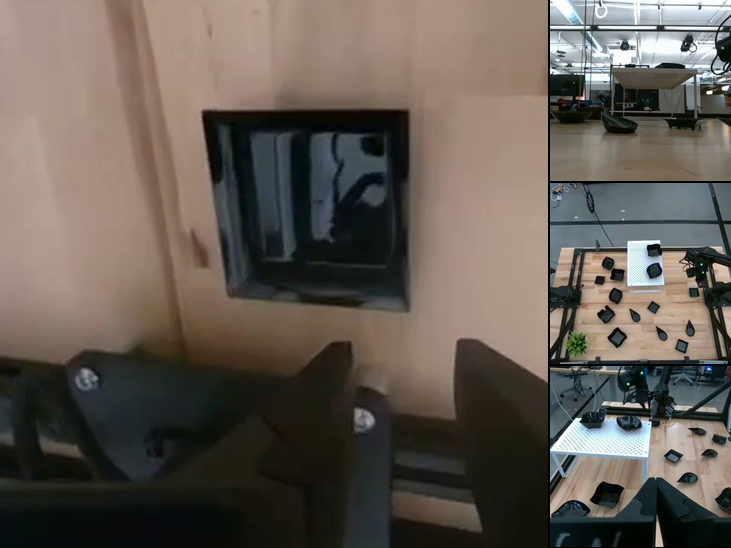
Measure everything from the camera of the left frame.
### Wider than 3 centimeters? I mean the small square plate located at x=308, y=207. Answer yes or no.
Yes.

